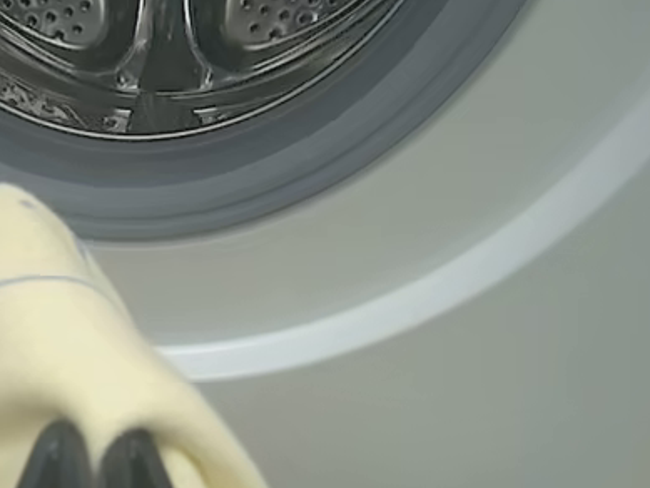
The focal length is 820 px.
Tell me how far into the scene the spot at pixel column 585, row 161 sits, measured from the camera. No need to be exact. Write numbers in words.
Thirty-nine centimetres.

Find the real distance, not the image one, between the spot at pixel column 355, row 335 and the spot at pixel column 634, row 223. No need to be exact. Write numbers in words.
Thirteen centimetres.

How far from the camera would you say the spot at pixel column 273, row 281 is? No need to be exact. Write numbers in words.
Forty-two centimetres.

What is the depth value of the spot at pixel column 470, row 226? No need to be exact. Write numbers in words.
Forty-one centimetres.

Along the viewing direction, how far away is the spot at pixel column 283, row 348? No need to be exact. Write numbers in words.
Forty-three centimetres.

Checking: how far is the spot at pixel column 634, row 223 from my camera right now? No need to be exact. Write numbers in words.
Thirty-nine centimetres.

